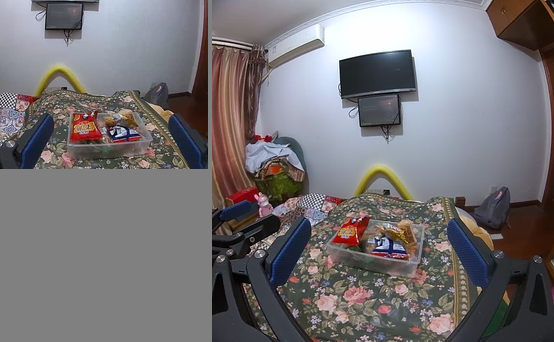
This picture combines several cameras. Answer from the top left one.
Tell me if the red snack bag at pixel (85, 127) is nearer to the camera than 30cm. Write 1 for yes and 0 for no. 0
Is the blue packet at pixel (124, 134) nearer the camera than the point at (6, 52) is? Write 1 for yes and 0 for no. 1
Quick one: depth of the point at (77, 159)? It's 0.379m away.
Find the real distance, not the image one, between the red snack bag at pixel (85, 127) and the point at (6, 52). I get 1.485m.
